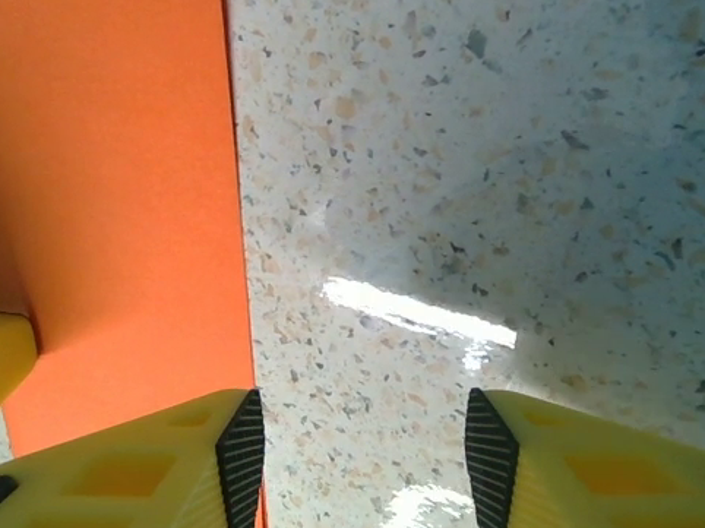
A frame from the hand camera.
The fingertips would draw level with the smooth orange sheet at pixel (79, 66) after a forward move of 6.0 centimetres.
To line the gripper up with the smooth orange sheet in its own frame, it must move 4.3 centimetres up.
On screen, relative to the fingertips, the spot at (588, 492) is lower.
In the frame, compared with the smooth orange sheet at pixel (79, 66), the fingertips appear lower.
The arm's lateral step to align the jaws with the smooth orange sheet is 6.4 centimetres left.
